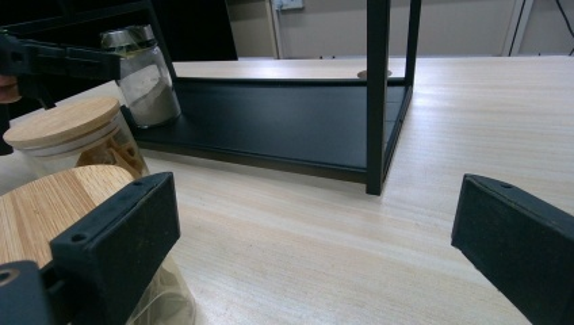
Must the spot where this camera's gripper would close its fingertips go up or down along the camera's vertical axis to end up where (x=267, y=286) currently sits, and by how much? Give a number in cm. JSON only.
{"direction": "down", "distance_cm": 4.3}

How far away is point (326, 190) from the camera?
0.164m

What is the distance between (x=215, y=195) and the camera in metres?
0.175

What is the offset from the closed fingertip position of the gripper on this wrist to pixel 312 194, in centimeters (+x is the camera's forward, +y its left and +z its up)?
(5.1, -0.5, -1.1)

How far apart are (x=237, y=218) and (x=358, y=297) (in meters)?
0.073

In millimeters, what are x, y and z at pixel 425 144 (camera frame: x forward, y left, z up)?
(192, -91, 12)

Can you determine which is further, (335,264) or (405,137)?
(405,137)

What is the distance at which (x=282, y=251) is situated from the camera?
13.2cm

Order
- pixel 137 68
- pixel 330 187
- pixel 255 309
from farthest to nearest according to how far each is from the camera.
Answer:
pixel 137 68 → pixel 330 187 → pixel 255 309

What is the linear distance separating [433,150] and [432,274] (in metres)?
0.095

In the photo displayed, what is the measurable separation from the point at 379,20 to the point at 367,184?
7.9 centimetres

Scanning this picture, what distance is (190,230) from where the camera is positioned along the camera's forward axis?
152mm

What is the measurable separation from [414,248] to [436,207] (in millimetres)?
30

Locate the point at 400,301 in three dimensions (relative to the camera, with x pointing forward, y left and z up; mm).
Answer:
(106, -41, -50)

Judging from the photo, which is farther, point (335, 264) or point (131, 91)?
point (131, 91)

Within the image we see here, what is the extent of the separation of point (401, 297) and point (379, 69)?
87mm

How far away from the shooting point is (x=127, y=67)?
0.229m

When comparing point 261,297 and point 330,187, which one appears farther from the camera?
point 330,187

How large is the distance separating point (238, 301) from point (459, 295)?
0.081 m

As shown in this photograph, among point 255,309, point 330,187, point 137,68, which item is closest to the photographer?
point 255,309

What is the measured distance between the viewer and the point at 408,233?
13.1 centimetres

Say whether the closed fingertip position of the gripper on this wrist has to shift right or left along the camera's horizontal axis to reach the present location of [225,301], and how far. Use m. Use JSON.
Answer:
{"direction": "left", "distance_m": 0.033}

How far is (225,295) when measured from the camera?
0.382 ft

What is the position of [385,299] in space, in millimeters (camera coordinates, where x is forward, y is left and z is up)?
(107, -36, -50)

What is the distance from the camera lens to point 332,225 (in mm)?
141

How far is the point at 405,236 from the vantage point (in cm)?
13.0

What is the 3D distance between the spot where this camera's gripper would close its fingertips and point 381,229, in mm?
48
